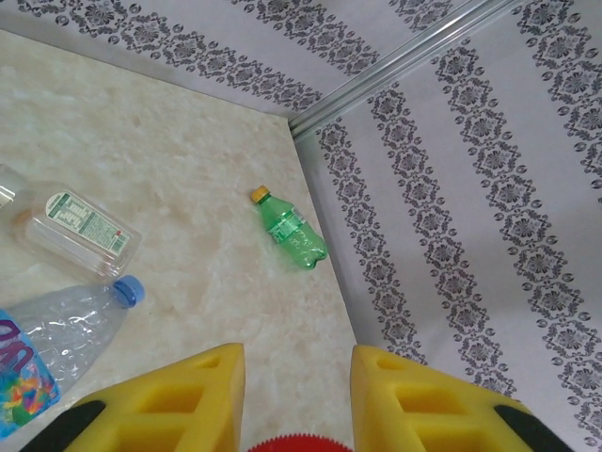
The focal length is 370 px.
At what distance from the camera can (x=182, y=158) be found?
21.43 inches

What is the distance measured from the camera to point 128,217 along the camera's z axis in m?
0.445

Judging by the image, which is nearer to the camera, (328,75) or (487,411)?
(487,411)

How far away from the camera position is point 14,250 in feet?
1.130

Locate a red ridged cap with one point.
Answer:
[299,444]

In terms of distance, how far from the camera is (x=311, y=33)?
568mm

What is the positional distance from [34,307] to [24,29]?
32.5cm

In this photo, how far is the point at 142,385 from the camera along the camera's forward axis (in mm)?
69

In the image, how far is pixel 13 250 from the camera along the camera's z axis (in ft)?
1.128

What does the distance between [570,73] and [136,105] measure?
63.1 centimetres

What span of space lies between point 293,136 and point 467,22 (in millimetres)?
386

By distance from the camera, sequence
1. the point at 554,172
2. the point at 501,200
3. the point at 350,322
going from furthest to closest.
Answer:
1. the point at 350,322
2. the point at 501,200
3. the point at 554,172

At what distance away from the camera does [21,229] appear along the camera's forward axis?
0.354 meters

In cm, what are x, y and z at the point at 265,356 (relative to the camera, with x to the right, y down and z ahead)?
(-4.2, 18.4, 53.5)

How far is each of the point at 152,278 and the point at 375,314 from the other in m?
0.464

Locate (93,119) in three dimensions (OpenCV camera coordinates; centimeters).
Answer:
(-24.8, -13.6, 45.3)

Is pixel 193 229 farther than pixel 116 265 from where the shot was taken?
Yes

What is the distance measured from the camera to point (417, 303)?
0.695 metres
